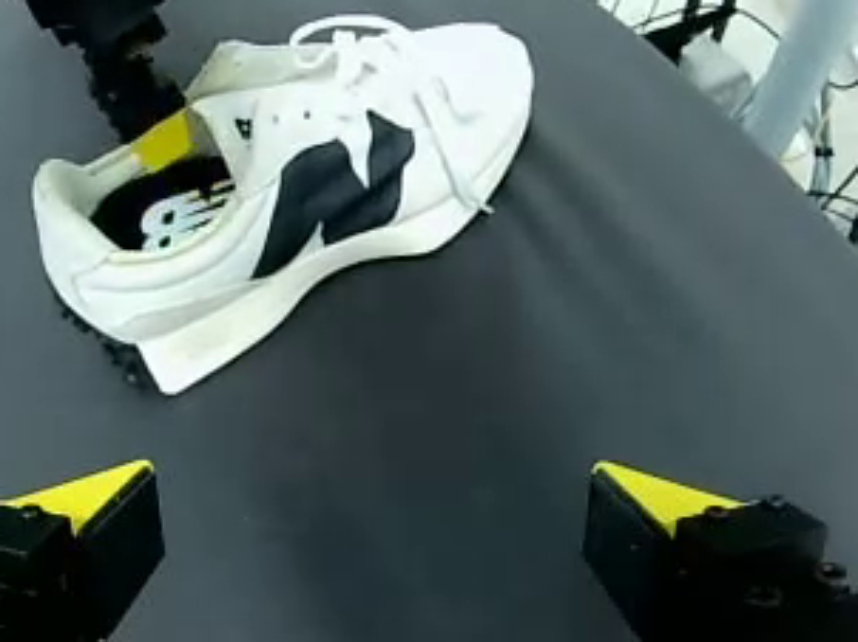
<question>teleop here, will the shoe seen at (x=345, y=149) fit between the pads at 270 millimetres open?</question>
<answer>Yep.</answer>
<question>How far is the shoe seen at (x=345, y=149) from where the picture was taken?</question>
<answer>262 millimetres.</answer>
<question>the depth at the insole?</question>
<answer>259 millimetres.</answer>
